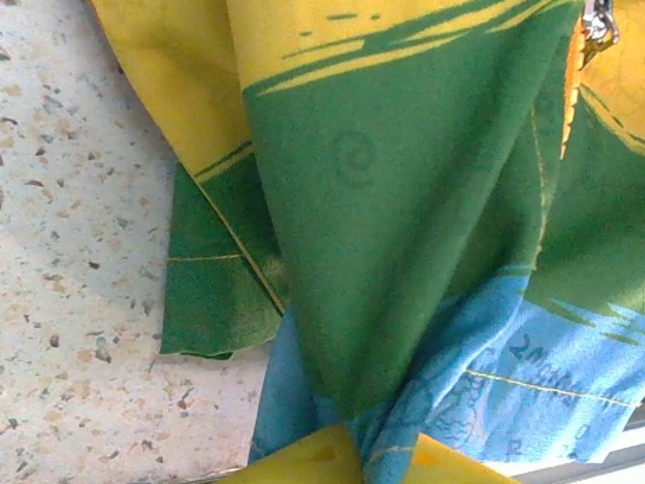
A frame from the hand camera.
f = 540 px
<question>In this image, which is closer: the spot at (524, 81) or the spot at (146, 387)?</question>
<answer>The spot at (524, 81)</answer>
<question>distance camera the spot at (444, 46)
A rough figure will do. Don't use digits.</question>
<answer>Three inches</answer>
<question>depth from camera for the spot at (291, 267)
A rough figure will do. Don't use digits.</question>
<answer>Three inches</answer>
